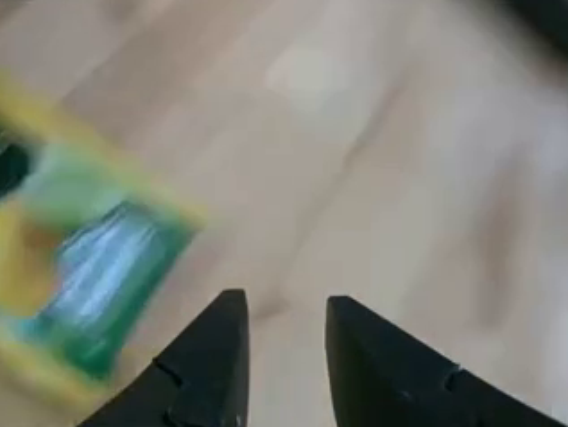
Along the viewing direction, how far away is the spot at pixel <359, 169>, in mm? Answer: ~246 millimeters
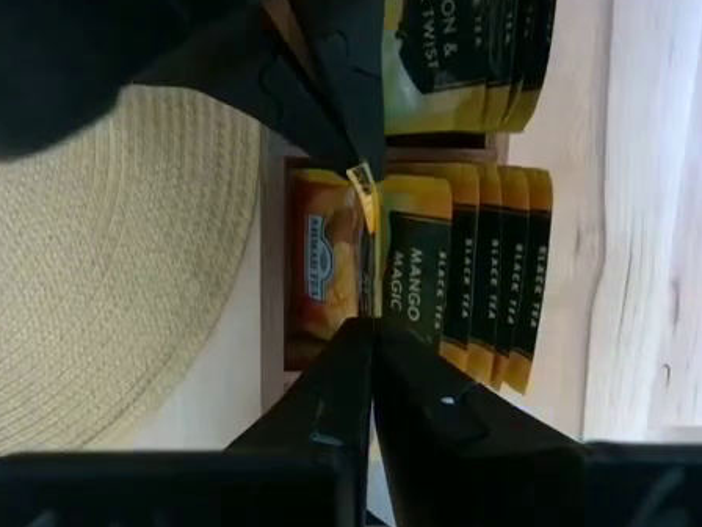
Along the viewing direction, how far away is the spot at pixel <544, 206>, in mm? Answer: ~145 millimeters
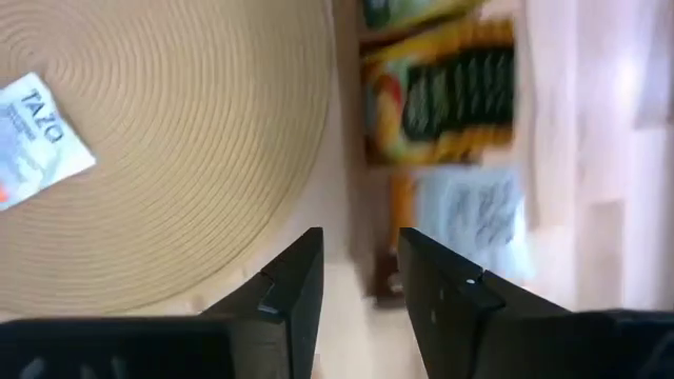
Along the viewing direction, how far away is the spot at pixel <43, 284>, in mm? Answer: ~247 millimeters
